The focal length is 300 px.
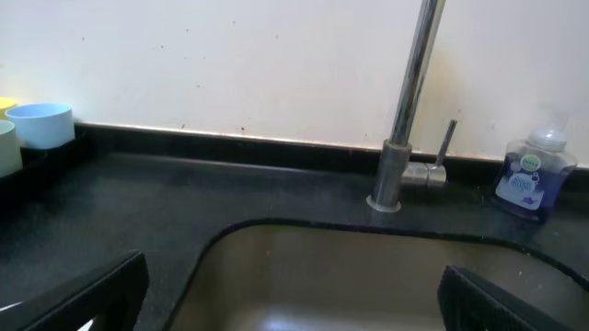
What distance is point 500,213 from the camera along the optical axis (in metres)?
0.406

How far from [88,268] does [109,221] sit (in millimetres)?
70

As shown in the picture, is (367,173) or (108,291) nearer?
(108,291)

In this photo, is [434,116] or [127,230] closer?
[127,230]

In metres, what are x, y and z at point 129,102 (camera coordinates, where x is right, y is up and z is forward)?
(-0.246, 0.099, 0.444)

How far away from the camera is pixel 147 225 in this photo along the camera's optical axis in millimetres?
333

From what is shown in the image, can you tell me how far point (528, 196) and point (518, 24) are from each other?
22.6 centimetres

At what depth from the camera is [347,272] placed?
37.7 centimetres

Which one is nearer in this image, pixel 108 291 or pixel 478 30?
pixel 108 291

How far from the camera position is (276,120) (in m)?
0.450

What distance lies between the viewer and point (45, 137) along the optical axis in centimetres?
39.2

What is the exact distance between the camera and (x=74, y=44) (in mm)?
412

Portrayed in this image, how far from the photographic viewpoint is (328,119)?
1.467ft

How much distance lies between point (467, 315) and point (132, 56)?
1.557 ft

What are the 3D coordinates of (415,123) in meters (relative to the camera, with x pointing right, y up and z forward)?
(0.181, 0.068, 0.450)

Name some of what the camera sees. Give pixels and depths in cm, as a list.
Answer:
- faucet [404,119]: 35.1 cm
- soap bottle [533,179]: 38.3 cm
- blue cup [41,123]: 38.4 cm

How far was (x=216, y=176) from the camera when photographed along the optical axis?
429 millimetres

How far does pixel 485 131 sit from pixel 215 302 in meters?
0.444
